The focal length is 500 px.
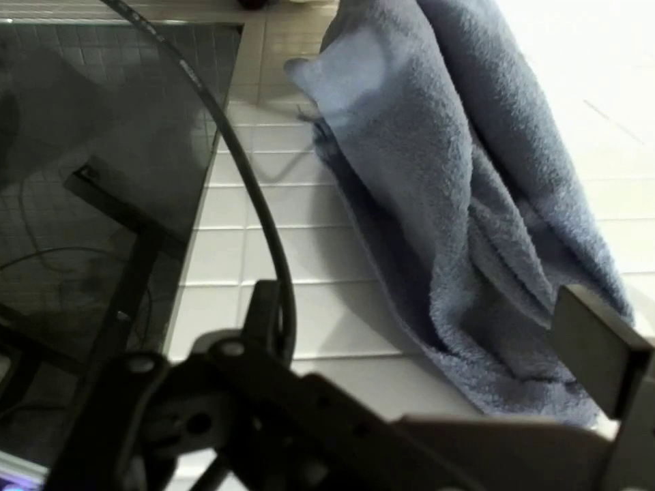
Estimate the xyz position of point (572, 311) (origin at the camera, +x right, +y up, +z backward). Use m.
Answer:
(0.073, -0.020, -0.149)

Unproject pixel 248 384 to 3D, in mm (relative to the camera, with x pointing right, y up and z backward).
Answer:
(-16, -28, -101)

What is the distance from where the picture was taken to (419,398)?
0.988 ft

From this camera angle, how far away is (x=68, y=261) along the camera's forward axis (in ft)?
5.499

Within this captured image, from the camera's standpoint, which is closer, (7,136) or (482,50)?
(482,50)

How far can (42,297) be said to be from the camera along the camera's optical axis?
5.779 ft

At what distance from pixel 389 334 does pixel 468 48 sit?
0.845ft

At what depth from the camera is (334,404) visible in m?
0.089

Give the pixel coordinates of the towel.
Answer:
(406,136)

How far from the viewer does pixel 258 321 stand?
12.8 cm

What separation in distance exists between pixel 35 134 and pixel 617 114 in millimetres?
1419

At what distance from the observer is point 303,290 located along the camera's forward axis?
373mm

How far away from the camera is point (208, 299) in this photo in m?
0.361

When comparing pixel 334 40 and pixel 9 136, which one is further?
pixel 9 136

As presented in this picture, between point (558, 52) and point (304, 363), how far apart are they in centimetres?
83.0

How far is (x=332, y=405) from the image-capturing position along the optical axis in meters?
0.088

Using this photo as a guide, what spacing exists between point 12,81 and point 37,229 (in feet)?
1.570

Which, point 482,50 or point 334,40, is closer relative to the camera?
point 482,50

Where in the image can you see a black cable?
(251, 184)
